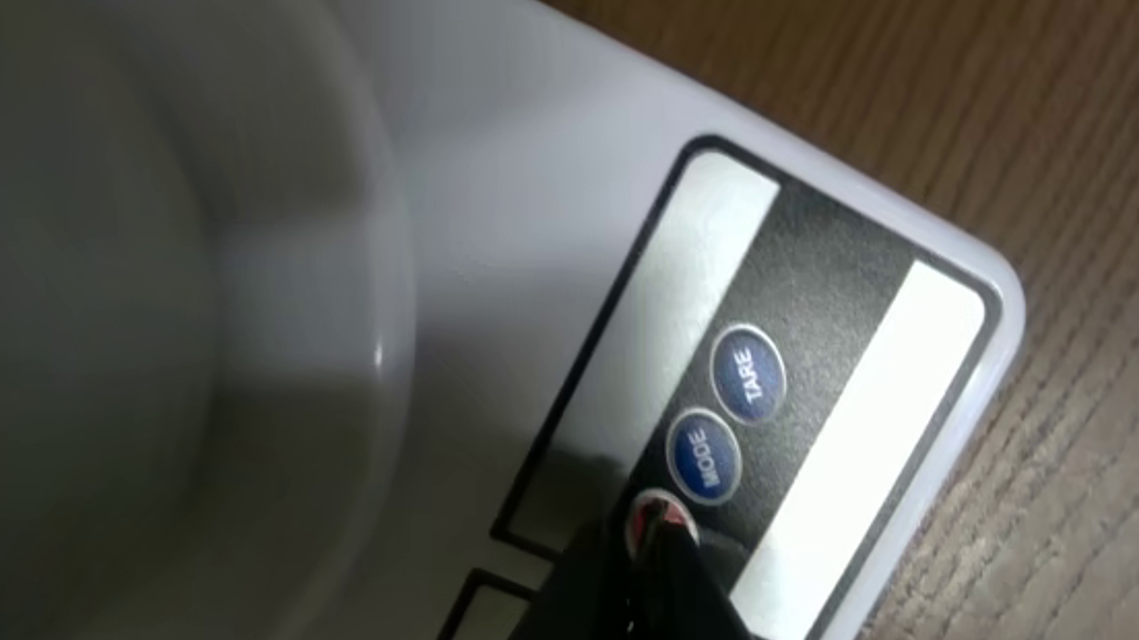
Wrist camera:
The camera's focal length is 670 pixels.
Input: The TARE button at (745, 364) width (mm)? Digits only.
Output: 11
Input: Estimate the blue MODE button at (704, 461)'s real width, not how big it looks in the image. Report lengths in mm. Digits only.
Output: 15
